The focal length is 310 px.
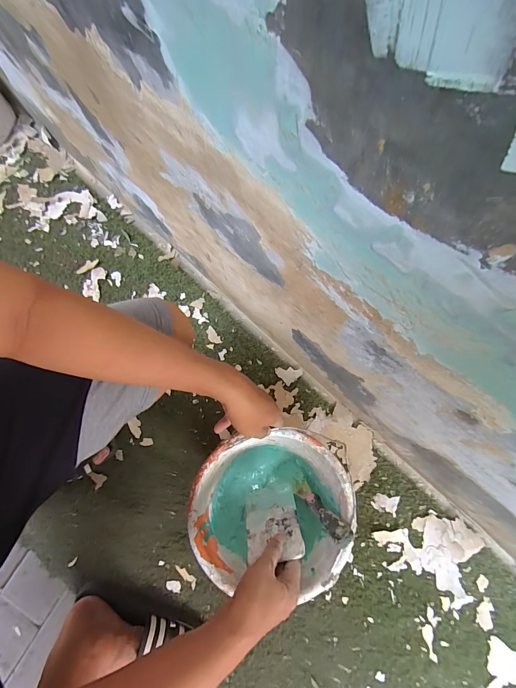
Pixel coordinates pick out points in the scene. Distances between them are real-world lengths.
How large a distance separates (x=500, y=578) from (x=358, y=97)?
2.614ft

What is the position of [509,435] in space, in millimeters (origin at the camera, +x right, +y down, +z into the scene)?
(230, 83, 281)

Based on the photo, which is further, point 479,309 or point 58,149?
point 58,149

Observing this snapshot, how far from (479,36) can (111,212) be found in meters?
0.882

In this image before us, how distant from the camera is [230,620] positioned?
325 mm

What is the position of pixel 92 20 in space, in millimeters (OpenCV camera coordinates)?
(-160, -313, 313)

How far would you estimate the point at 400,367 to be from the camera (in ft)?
1.114

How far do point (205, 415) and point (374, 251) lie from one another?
52.3 centimetres

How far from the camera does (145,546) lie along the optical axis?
601 millimetres

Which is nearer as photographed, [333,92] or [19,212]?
[333,92]

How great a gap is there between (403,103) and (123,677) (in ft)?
1.567

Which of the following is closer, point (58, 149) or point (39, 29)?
point (39, 29)

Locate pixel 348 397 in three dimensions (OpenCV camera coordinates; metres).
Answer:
(0.169, 0.100, 0.579)

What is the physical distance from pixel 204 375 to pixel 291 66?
0.284 m

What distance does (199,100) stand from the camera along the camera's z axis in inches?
10.69

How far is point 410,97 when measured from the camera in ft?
0.470

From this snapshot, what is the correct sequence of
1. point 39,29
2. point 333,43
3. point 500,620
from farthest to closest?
point 500,620 > point 39,29 > point 333,43

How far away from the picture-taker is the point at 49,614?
590mm

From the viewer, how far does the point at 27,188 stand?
0.877 meters

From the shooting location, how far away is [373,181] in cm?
19.2

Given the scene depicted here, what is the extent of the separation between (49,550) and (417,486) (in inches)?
29.03

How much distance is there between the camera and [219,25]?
203mm

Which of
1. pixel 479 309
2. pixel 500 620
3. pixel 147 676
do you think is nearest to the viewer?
pixel 479 309
